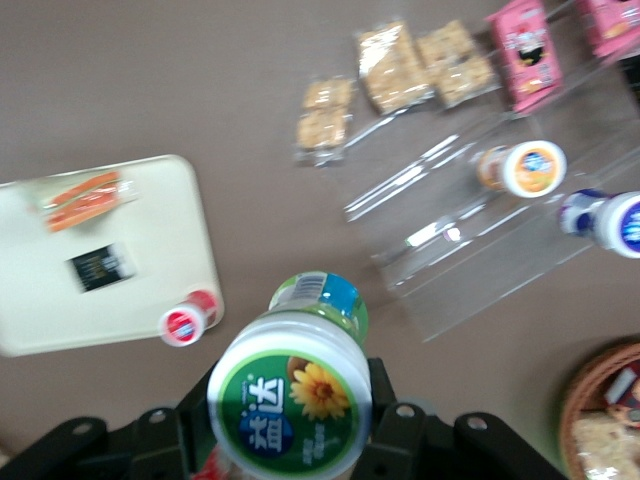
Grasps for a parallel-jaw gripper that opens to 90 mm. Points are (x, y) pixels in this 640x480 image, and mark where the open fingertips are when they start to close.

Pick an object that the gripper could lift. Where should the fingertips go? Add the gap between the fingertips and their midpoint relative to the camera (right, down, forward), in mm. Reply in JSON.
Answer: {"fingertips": [[517, 205], [525, 132]], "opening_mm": 74, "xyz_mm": [205, -74, 399]}

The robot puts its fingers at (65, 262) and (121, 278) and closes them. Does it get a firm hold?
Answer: No

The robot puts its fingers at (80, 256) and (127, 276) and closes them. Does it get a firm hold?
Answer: No

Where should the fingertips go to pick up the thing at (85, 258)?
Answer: [[93, 243], [114, 289]]

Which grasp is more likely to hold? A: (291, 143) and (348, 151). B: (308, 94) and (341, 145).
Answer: A

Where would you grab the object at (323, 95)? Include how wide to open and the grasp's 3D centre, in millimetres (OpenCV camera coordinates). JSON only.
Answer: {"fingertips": [[295, 114], [354, 126]], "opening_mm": 80, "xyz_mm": [1, -161, 516]}

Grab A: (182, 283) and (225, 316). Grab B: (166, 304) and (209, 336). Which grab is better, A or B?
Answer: B

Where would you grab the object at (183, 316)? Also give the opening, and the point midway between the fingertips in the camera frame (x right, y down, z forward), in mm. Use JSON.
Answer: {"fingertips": [[170, 300], [209, 336]], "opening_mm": 75, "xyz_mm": [-190, 110, 542]}

